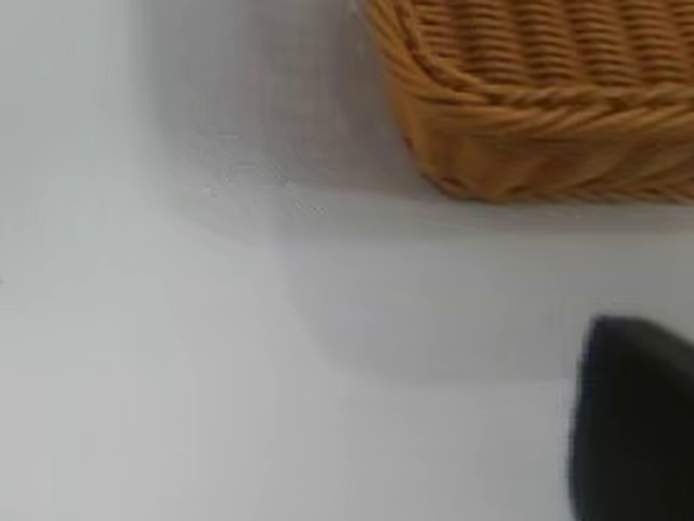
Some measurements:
Looking at this photo, what's the depth of the basket at (477, 106) (millimeters)? Leave out the unit. 377
Which has the larger distance to the camera, pixel (239, 279) or pixel (304, 6)? pixel (304, 6)
Where along the depth axis is pixel (151, 83), counting from the camera (millimeters)? Leave out the unit. 470
distance from camera to pixel (489, 128) (millimeters)? Leave out the unit. 380
how far away is pixel (537, 419) from the camera in this shot
(in millimeters) Leave out the unit. 421
Less than 300 mm from the camera: is that where pixel (677, 221) is? no
Range to pixel (487, 289) (millimeters)? Leave out the unit. 445
